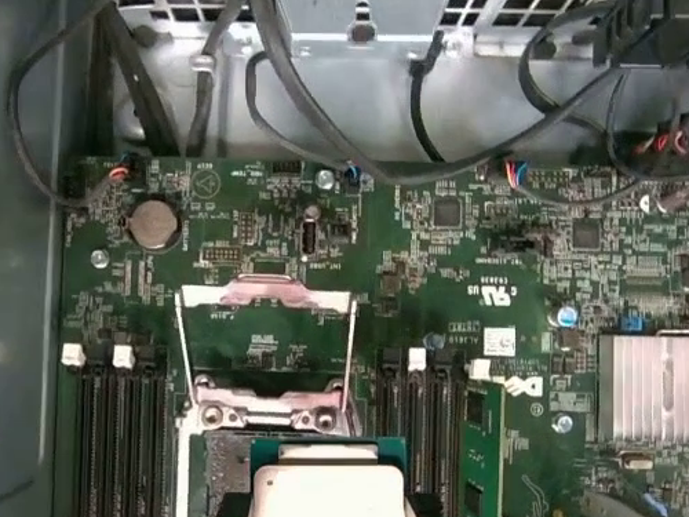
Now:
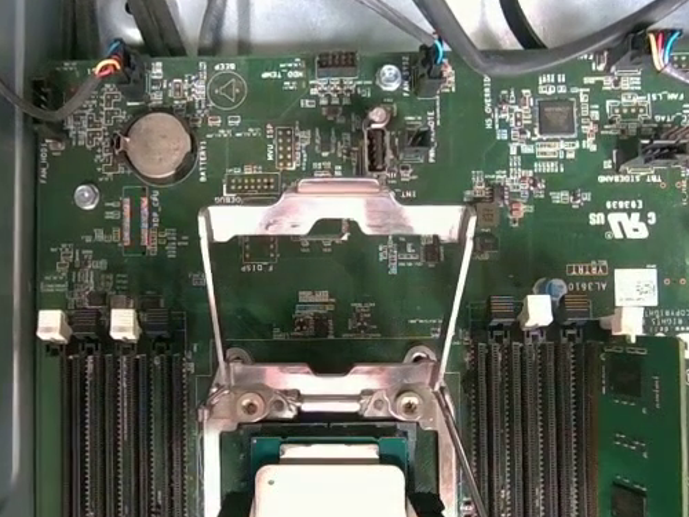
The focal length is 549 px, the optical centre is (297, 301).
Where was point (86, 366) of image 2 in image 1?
[94, 383]
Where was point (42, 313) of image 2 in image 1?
[65, 346]
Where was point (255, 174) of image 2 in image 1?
[224, 247]
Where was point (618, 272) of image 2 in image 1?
[486, 330]
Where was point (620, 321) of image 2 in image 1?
[473, 369]
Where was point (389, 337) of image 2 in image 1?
[315, 371]
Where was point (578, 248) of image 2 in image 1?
[458, 311]
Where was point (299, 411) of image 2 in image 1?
[247, 422]
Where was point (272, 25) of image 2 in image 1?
[243, 131]
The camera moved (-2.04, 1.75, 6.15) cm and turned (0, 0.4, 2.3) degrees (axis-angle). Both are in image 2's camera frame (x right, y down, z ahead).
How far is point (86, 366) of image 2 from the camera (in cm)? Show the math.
Match in image 1: (94, 383)
Lens distortion: small
Corrected for the turn = (94, 383) rotated by (0, -0.4, -2.3) degrees = (93, 391)
Shift in y = 391 − 366 = 25 px
Pixels from centre = 391 − 301 = 90 px
Depth = (focal length × move down − pixels from centre × move ahead) / shift = (549 × 1.75 − 90 × 6.15) / 25 = (960.75 − 553.5) / 25 = 407.25 / 25 = 16.3 cm
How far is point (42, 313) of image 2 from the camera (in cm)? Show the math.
Match in image 1: (65, 346)
Lens distortion: small
Corrected for the turn = (65, 346) rotated by (0, -0.4, -2.3) degrees = (62, 356)
Shift in y = 356 − 313 = 43 px
Pixels from centre = 356 − 301 = 55 px
Depth = (focal length × move down − pixels from centre × move ahead) / shift = (549 × 1.75 − 55 × 6.15) / 43 = (960.75 − 338.25) / 43 = 622.5 / 43 = 14.5 cm
